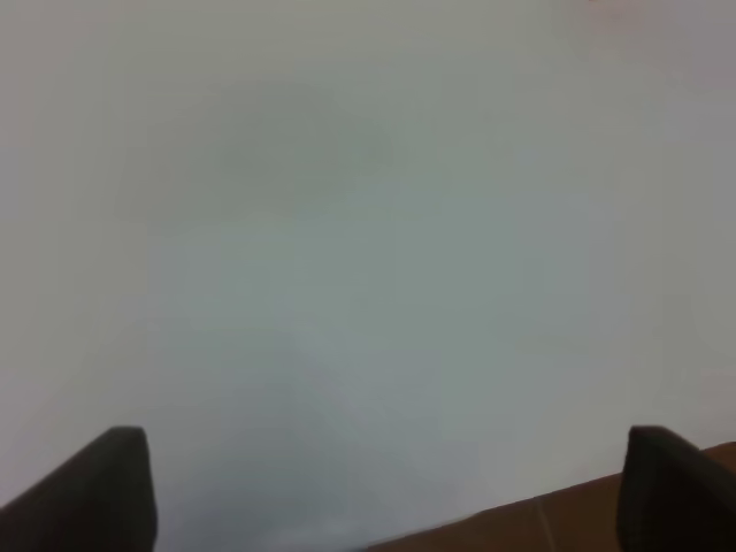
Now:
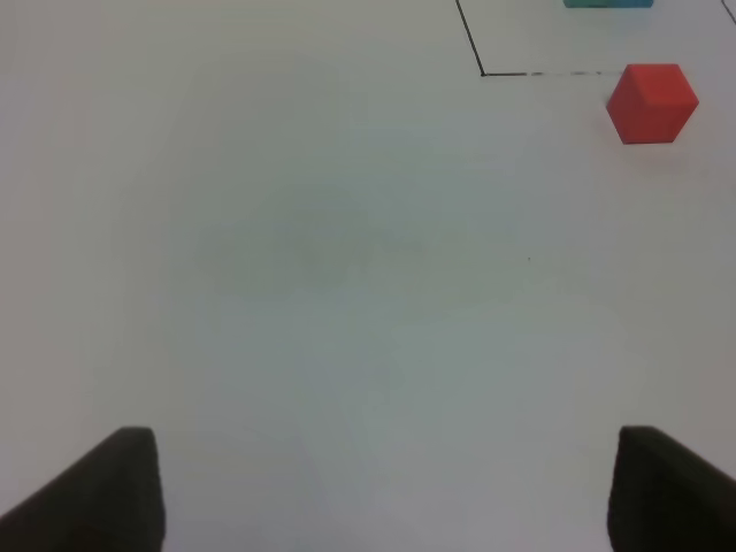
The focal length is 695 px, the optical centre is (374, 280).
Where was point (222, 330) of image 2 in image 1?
[182, 264]
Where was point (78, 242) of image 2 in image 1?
[10, 184]
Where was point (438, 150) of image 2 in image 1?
[392, 30]
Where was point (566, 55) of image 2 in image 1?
out of view
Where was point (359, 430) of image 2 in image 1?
[340, 353]
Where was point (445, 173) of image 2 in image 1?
[402, 57]
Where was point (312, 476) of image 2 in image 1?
[297, 406]
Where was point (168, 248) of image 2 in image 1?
[109, 180]
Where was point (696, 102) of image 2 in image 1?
out of view
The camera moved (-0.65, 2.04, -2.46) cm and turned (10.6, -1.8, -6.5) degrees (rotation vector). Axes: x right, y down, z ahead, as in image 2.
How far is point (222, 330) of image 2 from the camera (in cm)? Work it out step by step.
Match in image 1: (182, 264)
Lens distortion: small
Corrected for the turn = (182, 264) rotated by (-10.6, 1.8, 6.5) degrees = (199, 372)
Disparity in y = 372 − 330 = 42 px
Pixels from centre = 372 − 280 = 92 px
Depth = (focal length × move down − pixels from centre × move ahead) ÷ disparity = (695 × 2.04 − 92 × (-2.46)) ÷ 42 = (1417.8 − (-226.32)) ÷ 42 = 1644.12 ÷ 42 = 39.1 cm
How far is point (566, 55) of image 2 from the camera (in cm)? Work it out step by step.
Match in image 1: out of view, so can't triangulate
Depth ≈ 56.2 cm
